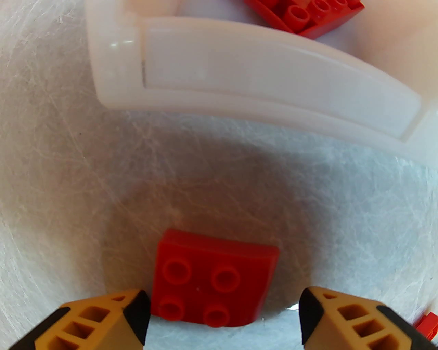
What would it take, sideways and vertically, for the arm to point at the red brick @ (214, 276)?
[A] right by 3 mm; down by 24 mm
[B] right by 3 mm; up by 24 mm

[B]

Give me the range from the camera to the red brick @ (214, 276).
[A] 70 mm
[B] 108 mm
[C] 45 mm

[A]

